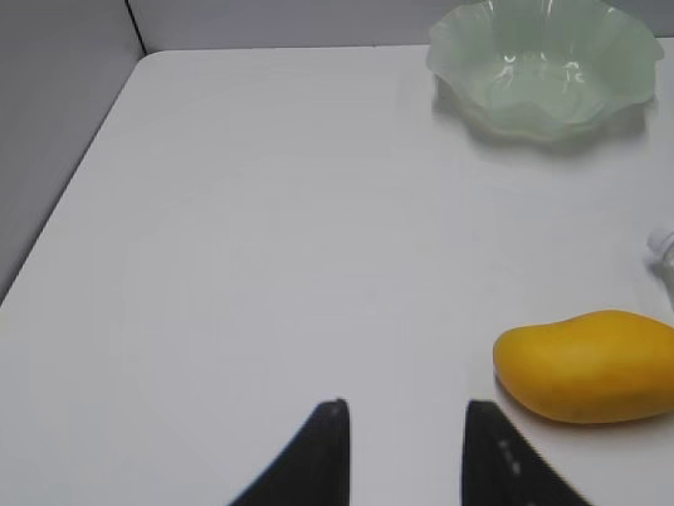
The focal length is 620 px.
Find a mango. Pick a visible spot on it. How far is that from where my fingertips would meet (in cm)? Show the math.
Where the fingertips would meet: pixel (405, 463), depth ~ 12.0 cm
Mango: pixel (607, 365), depth ~ 34.5 cm
Forward = object depth - fingertip depth = 34.5 - 12.0 = 22.5 cm
Right of the fingertips ~ 11.7 cm
Down from the fingertips ~ 1.2 cm
Straight-line distance = sqrt(forward**2 + right**2 + down**2) = sqrt(22.5**2 + 11.7**2 + 1.2**2) = 25.4 cm
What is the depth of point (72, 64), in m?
0.553
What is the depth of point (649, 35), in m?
0.562
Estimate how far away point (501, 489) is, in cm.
8.6
